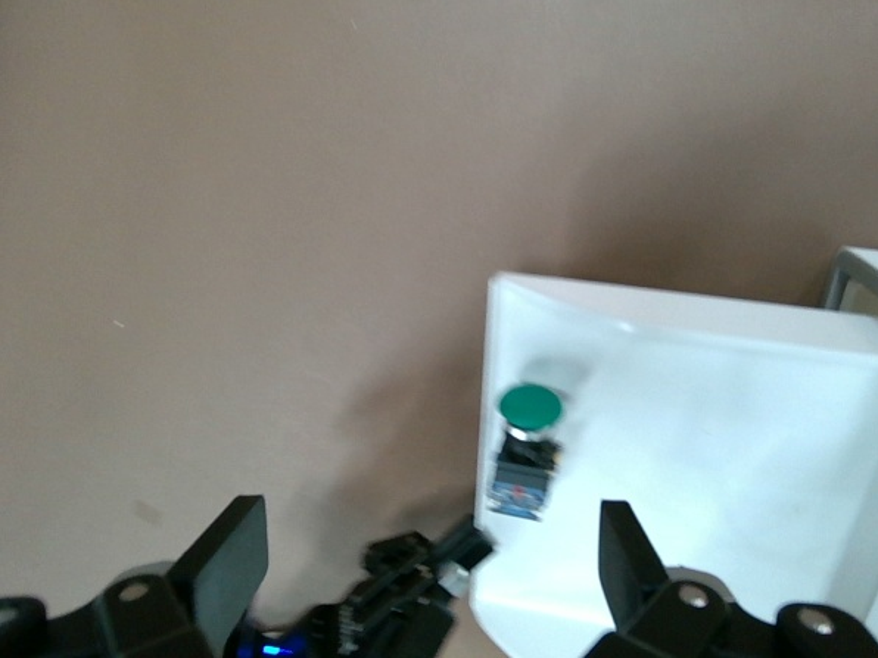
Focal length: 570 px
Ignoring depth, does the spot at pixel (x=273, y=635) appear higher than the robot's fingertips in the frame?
No
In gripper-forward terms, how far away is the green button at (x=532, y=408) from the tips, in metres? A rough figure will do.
Approximately 0.16 metres
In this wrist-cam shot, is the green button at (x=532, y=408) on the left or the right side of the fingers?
Right
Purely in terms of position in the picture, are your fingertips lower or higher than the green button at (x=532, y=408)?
Lower
